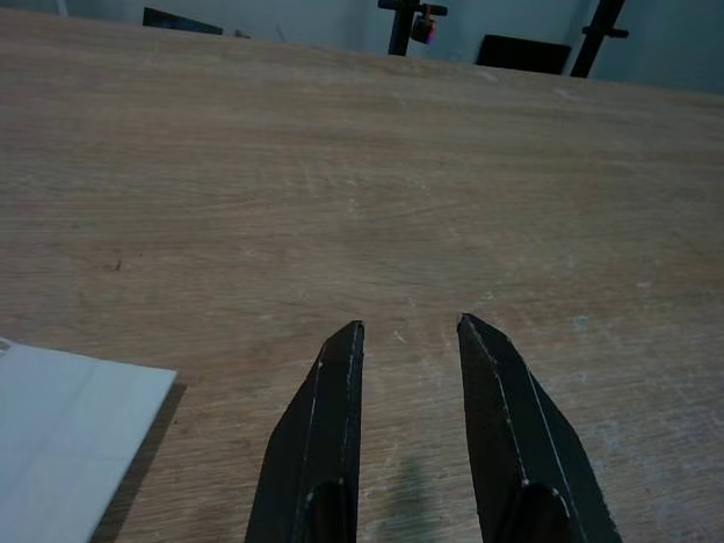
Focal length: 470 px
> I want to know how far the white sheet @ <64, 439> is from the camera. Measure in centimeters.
13 centimeters.
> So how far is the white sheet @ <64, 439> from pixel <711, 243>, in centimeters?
35 centimeters.
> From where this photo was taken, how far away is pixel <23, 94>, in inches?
12 inches.
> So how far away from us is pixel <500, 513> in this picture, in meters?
0.07 meters.
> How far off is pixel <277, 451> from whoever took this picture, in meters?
0.07 meters.
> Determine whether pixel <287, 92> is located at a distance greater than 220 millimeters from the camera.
Yes.
